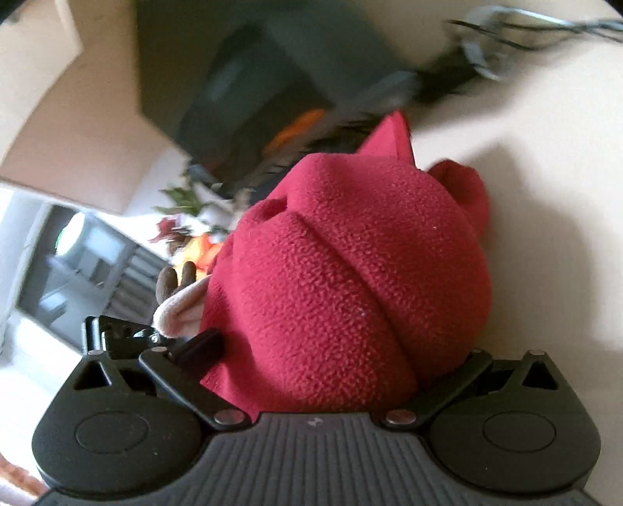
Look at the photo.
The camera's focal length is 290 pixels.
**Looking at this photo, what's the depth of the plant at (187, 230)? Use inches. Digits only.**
43.7

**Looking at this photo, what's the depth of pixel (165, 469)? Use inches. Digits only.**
1.5

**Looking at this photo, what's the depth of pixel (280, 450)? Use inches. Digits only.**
1.9

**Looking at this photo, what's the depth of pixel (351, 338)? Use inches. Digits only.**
3.3

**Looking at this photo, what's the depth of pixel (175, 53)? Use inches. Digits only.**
12.1

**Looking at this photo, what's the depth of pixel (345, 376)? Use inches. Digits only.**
3.2

